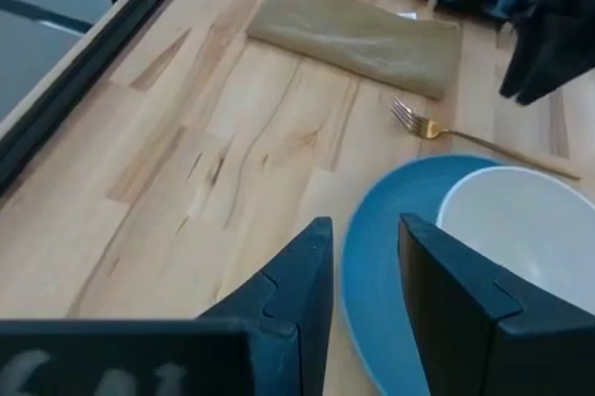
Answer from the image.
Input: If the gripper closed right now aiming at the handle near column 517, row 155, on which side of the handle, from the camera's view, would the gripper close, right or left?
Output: left
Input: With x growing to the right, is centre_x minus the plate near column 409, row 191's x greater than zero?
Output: no
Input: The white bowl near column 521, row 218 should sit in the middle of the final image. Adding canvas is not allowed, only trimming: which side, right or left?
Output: left
